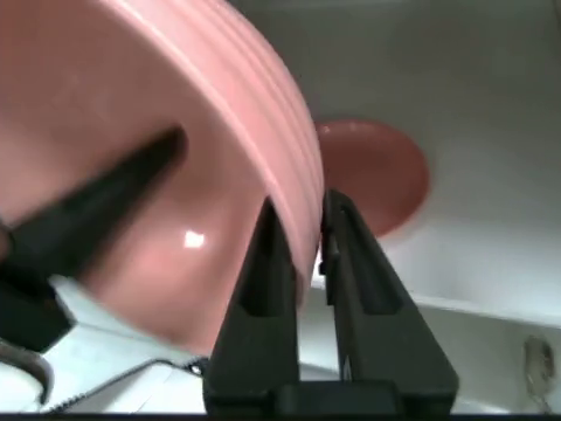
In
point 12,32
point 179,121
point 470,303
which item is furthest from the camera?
point 470,303

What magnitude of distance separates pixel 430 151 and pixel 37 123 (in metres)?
0.34

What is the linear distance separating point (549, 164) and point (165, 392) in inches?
19.22

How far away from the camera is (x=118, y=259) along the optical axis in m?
0.17

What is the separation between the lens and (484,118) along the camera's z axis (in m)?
0.39

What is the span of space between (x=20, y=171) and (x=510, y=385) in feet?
1.87

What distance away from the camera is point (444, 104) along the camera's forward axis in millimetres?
411

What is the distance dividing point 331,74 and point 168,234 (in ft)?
1.24

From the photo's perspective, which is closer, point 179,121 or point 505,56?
point 179,121

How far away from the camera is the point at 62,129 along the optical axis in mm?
148

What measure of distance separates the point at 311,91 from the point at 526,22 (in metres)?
0.27

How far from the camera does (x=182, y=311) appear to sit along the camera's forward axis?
0.16m

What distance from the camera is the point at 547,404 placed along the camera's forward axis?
1.284ft

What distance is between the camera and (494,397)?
0.48 m

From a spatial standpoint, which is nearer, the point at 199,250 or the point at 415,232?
the point at 199,250

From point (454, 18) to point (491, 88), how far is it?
0.435ft

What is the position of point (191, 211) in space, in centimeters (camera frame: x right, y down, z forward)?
(-3.9, 0.0, 16.4)

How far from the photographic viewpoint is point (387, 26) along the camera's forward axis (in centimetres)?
50.0

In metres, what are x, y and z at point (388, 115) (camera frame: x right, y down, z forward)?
(0.121, -0.106, 0.423)

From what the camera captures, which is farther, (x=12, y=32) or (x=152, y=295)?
(x=152, y=295)

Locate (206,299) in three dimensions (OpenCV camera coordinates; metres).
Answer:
(-0.031, 0.037, 0.158)

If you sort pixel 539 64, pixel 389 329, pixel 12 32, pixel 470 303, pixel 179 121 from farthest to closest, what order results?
pixel 539 64, pixel 470 303, pixel 179 121, pixel 12 32, pixel 389 329

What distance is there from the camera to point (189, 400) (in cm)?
46.1
